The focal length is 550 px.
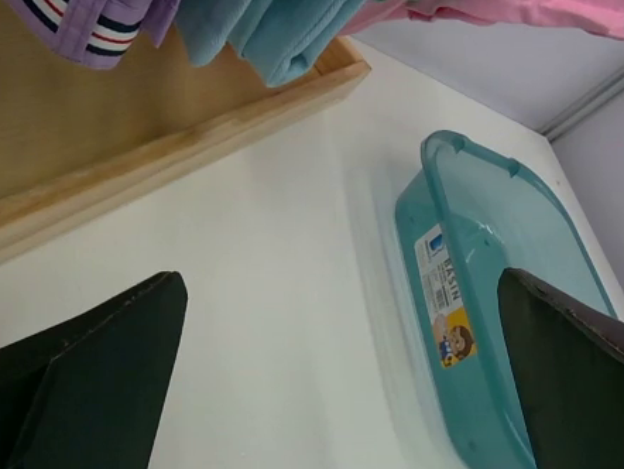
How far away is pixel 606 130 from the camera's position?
966mm

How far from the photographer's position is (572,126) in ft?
3.337

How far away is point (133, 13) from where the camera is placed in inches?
8.21

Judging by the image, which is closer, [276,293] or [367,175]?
[276,293]

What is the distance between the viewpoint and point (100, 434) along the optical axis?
10.3 centimetres

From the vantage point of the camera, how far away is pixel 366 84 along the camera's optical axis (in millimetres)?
708

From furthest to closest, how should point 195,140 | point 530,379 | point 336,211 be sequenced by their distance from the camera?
1. point 336,211
2. point 195,140
3. point 530,379

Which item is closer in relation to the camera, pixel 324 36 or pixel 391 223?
pixel 324 36

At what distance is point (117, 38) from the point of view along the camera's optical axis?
0.219m

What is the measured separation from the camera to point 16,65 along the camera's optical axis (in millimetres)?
397

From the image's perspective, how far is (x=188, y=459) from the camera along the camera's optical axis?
33.5 centimetres

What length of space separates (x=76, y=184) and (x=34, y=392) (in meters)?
0.273

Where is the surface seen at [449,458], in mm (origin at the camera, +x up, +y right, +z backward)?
(-184, 114, -454)

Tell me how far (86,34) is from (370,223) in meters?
0.378

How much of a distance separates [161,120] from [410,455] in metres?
0.331

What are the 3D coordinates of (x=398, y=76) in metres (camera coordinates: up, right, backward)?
(0.225, 0.124, -0.774)

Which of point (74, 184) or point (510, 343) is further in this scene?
point (74, 184)

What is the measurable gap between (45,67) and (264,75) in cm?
20.5

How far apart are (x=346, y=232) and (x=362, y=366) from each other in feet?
0.439

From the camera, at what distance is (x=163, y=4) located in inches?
8.53

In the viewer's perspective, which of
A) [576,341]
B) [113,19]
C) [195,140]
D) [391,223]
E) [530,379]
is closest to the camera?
[576,341]

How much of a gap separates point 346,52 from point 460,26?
0.295 m

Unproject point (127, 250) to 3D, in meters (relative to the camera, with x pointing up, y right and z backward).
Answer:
(-0.011, -0.126, -0.383)
